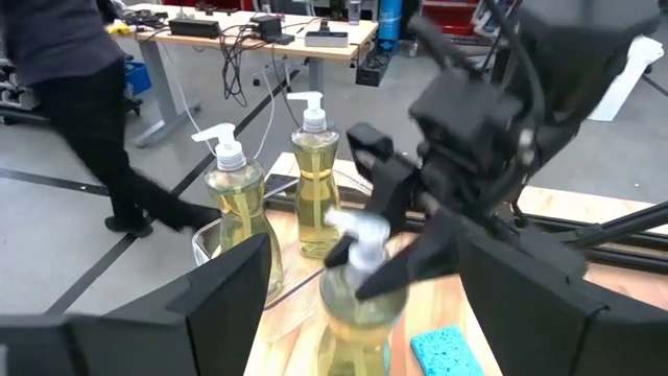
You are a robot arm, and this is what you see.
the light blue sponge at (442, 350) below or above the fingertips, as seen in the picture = Below.
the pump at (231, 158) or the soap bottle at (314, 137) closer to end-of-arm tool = The pump.
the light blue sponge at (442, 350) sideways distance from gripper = 11.3 cm right.
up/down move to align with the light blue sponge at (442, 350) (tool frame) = 25.6 cm down.
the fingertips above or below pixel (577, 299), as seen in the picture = Above.
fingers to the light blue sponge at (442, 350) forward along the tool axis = 21.2 cm.
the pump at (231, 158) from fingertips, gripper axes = 11.7 cm left / 2.9 cm down / 23.3 cm forward.
